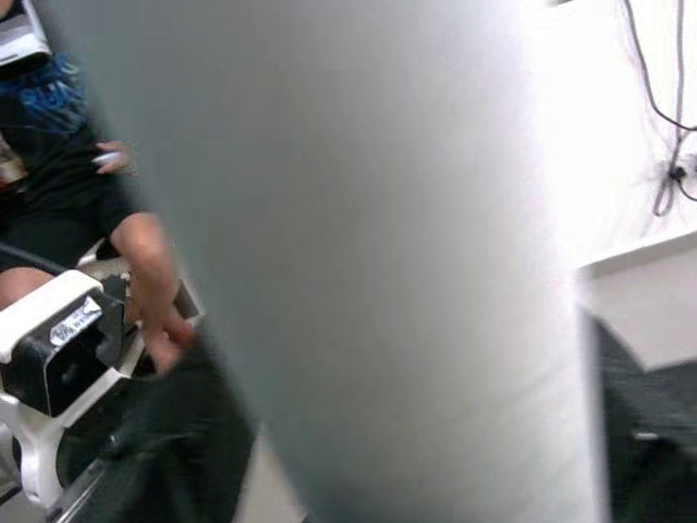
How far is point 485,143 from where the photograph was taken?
49 millimetres

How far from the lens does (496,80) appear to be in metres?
0.048

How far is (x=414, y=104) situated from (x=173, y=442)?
0.181ft

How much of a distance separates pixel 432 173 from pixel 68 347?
0.183 meters

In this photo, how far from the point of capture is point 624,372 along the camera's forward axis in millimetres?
67

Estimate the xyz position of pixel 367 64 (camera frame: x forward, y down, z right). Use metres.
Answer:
(0.046, -0.020, 0.002)

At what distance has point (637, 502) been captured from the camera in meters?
0.062

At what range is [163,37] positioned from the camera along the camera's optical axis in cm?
4.8

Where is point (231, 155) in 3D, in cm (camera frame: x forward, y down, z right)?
(5.1, -1.2, -1.4)

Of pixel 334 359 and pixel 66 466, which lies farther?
pixel 66 466

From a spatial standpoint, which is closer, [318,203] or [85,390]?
[318,203]

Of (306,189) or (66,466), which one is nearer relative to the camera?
(306,189)

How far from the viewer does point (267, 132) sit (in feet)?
0.152

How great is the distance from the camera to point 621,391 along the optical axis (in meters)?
0.063

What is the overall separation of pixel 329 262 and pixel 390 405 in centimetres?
2.0

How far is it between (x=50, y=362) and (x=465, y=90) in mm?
188

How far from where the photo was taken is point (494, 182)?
0.049m
